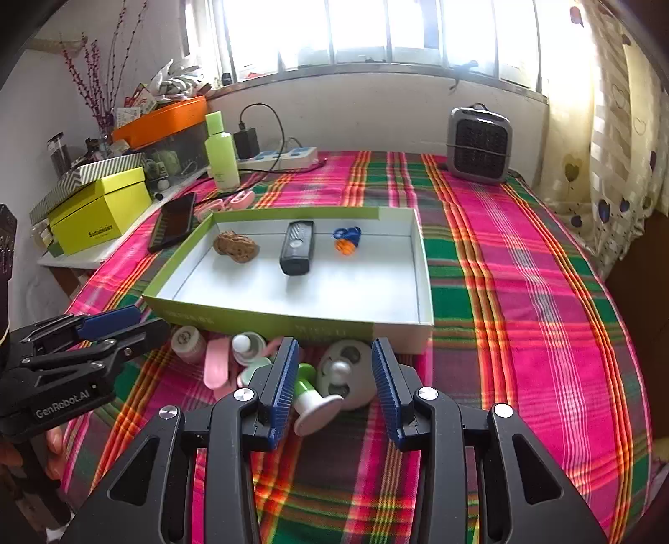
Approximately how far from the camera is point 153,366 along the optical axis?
176mm

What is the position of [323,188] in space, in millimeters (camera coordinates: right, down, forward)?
(-13, -142, 378)

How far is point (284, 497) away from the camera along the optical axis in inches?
4.21

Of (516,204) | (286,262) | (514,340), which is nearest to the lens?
(514,340)

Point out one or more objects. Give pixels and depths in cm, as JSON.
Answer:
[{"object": "green-white spool", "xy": [311, 397], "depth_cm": 13.2}, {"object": "green-walled white tray", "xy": [422, 268], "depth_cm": 19.2}, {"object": "small blue-orange toy", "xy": [346, 239], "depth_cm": 25.0}, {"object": "white round jar", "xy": [188, 338], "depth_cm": 17.5}, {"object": "grey-white round gadget", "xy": [346, 372], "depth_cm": 14.3}]

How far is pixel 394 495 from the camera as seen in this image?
0.104 meters

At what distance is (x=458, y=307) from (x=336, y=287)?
0.349 ft

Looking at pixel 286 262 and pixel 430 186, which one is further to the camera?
pixel 430 186

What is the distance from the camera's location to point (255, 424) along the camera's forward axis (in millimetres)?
69

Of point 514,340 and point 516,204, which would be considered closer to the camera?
point 514,340

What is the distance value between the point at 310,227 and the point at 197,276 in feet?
0.439

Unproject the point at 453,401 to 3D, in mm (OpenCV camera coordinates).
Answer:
(40, 40, 72)

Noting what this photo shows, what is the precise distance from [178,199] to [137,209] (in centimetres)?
14.0

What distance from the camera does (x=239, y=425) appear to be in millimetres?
64

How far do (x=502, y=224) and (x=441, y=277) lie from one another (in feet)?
0.513

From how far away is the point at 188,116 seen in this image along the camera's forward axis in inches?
18.56

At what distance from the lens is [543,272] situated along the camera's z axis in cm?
21.2

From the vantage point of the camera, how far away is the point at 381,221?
26.1 centimetres
